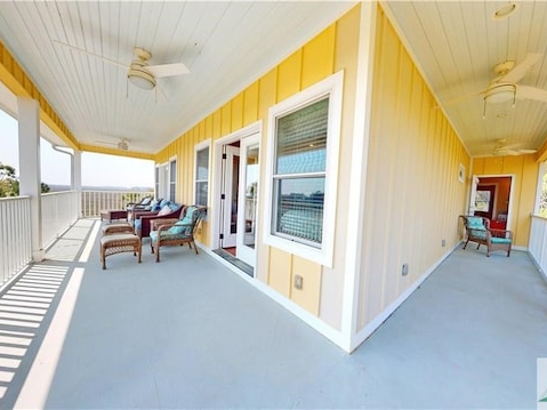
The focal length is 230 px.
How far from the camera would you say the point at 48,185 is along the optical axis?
7575mm

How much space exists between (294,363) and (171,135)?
655cm

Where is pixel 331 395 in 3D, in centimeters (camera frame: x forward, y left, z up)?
(134, -36, -112)

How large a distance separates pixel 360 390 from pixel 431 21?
281cm

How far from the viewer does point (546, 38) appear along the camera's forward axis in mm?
1809

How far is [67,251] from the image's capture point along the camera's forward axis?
14.6 feet

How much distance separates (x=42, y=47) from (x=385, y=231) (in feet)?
13.9

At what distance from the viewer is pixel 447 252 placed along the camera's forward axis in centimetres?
445

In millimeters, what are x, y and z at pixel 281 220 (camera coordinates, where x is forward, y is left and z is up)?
(2631, -121, -180)

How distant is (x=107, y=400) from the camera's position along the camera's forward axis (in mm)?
1369

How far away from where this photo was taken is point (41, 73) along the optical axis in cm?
358

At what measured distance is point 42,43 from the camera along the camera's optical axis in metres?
2.87

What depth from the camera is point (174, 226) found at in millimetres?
4226

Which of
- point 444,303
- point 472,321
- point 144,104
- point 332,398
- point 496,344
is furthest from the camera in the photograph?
point 144,104

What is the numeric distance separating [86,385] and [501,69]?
433cm

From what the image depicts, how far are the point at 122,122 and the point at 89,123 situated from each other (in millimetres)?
970

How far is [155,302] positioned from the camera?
2.53m

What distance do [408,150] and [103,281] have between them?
386cm

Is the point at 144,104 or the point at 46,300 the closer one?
the point at 46,300

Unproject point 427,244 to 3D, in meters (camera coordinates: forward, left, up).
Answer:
(3.17, -2.28, -0.58)

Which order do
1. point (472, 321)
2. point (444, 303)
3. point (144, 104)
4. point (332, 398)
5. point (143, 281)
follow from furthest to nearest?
1. point (144, 104)
2. point (143, 281)
3. point (444, 303)
4. point (472, 321)
5. point (332, 398)

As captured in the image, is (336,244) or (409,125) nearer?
(336,244)

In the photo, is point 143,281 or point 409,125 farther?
point 143,281
